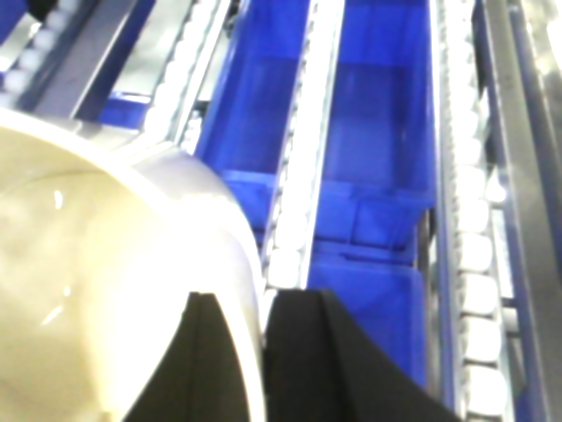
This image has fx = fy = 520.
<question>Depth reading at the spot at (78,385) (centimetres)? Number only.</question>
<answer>16.3</answer>
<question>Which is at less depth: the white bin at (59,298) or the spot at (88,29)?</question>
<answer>white bin at (59,298)</answer>
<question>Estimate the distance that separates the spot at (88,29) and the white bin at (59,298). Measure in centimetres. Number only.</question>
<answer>46.1</answer>
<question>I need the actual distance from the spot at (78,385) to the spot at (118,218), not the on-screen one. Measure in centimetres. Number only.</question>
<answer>5.3</answer>
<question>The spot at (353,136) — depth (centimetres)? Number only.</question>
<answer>93.1</answer>
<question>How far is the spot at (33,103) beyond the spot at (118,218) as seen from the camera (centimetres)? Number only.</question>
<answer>31.9</answer>
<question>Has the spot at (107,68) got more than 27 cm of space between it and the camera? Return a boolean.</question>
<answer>true</answer>
